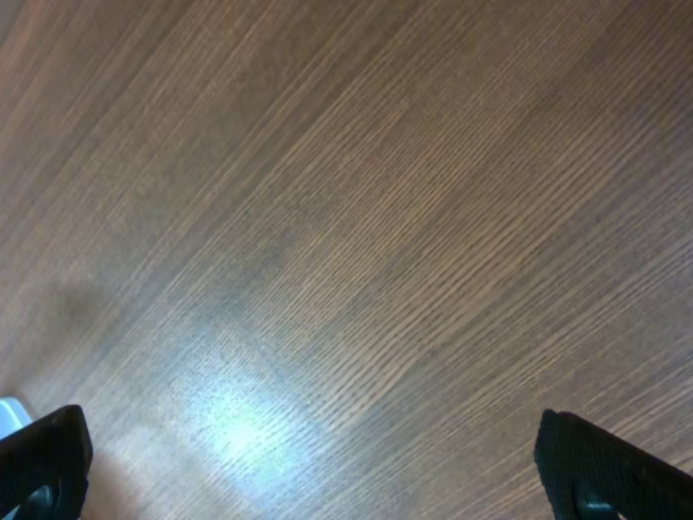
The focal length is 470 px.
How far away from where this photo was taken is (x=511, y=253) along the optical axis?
24.3 cm

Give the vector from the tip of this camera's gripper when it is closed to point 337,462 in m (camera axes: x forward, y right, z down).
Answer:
(0.181, -0.001, 0.085)

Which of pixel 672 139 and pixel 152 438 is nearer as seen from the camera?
pixel 672 139

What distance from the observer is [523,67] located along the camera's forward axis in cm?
23.7

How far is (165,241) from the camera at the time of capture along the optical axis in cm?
30.7

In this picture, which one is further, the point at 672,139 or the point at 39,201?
the point at 39,201

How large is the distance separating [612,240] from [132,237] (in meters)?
0.288

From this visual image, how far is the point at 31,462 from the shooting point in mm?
72

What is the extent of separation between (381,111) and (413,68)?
2.8cm

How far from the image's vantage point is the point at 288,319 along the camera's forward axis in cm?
28.2

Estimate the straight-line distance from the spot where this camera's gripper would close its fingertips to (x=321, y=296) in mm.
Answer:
181

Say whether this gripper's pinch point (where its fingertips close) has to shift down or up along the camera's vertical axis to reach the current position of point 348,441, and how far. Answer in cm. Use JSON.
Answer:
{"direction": "down", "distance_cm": 7.1}

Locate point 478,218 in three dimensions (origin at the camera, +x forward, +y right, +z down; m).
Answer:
(0.247, 0.068, -0.021)

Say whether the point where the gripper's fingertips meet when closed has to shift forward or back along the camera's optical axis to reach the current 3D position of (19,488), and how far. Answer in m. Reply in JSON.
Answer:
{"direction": "back", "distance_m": 0.025}

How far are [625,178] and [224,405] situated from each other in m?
0.259

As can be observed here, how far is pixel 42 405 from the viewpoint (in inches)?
13.70

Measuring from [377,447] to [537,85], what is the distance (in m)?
0.211

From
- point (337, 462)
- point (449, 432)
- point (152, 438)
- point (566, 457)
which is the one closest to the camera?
point (566, 457)

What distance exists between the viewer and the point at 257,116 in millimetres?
283

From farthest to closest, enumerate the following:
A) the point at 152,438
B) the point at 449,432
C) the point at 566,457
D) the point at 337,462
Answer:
the point at 152,438 > the point at 337,462 > the point at 449,432 > the point at 566,457

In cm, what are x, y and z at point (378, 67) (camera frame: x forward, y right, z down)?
(25.9, 1.8, -10.7)

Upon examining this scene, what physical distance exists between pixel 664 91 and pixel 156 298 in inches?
12.10

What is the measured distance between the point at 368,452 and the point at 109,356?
0.195 meters

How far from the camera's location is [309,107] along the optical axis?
0.273 metres

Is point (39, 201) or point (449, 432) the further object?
point (39, 201)

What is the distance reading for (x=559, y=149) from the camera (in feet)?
0.768

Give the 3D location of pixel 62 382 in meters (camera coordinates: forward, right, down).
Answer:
(0.341, -0.213, 0.092)
